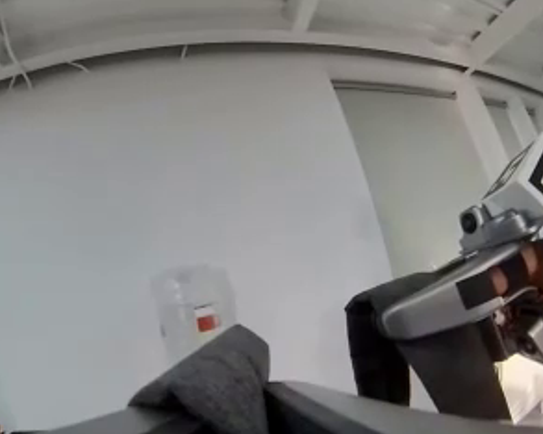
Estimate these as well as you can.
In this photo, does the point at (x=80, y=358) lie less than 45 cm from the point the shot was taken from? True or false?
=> False
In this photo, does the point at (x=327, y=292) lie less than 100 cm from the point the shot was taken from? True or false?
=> False
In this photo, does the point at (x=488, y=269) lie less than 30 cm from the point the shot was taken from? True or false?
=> True
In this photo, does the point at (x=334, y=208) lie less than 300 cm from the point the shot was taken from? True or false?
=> True
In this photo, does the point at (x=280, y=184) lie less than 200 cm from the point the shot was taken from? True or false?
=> True
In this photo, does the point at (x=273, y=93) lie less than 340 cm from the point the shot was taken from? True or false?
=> True
